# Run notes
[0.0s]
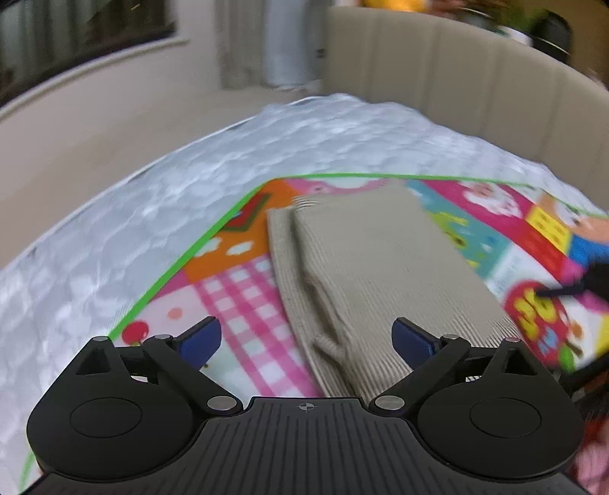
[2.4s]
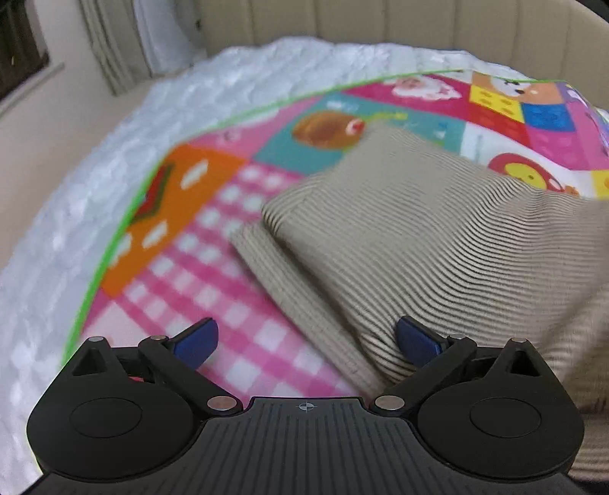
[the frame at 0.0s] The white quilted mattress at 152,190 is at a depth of 42.1 centimetres.
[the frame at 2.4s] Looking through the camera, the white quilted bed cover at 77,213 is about 28.5 centimetres away.
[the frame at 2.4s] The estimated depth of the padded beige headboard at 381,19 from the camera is 53.8 centimetres.
